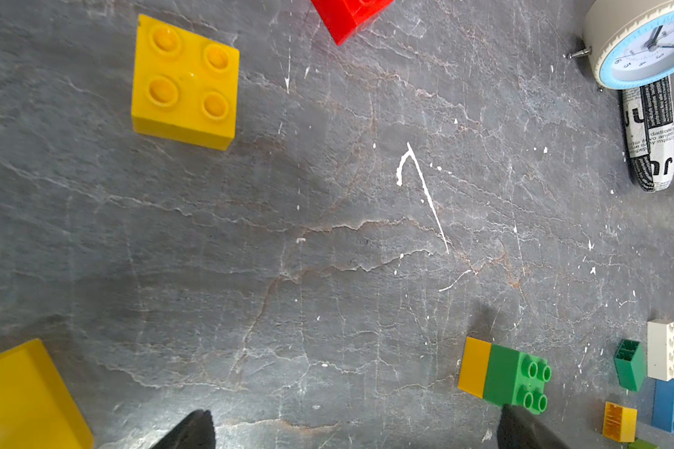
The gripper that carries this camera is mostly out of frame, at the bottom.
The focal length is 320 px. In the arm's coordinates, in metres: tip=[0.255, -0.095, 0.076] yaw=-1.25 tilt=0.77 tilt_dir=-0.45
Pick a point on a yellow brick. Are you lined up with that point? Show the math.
Yellow brick: pixel (186, 72)
Going straight down, the gripper lands at: (279, 372)
Offset right in the picture: about -0.042 m
Offset up in the picture: about 0.108 m
Picture right, in the arm's axes = (cos(yaw), sin(yaw)) = (cos(-1.25), sin(-1.25)) = (0.315, -0.949)
Picture up, in the arm's axes = (-sin(yaw), cos(yaw)) = (0.949, 0.315)
Move = offset right * picture right + offset up * picture up = -0.042 * (0.315, -0.949) + 0.108 * (0.949, 0.315) = (0.089, 0.074) m
Goal = tip + move = (0.255, -0.095) + (0.089, 0.074) = (0.344, -0.021) m
Distance to move = sqrt(0.089^2 + 0.074^2) = 0.116 m
Lined up (within 0.02 m)? 0.116 >= 0.02, so no
